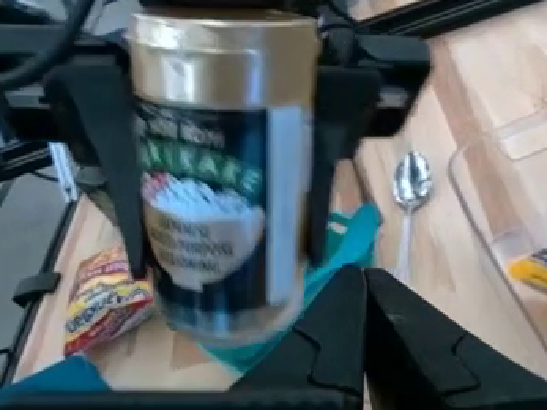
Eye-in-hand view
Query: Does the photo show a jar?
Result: yes
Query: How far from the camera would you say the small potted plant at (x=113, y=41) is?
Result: This photo doesn't show any small potted plant.
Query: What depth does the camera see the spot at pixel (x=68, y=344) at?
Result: I'd estimate 19.6 inches.
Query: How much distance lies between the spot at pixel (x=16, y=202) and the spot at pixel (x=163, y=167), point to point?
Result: Somewhere around 102.3 inches.
